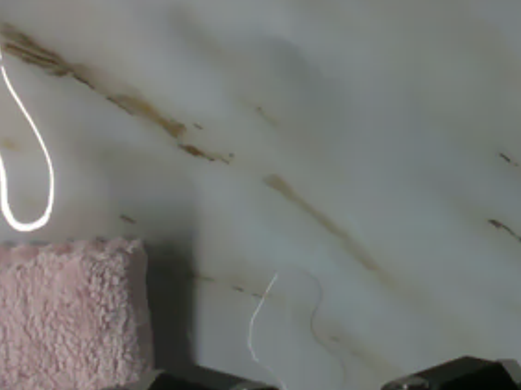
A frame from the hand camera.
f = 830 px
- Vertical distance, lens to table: 423 millimeters
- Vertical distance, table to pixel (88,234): 0 millimeters
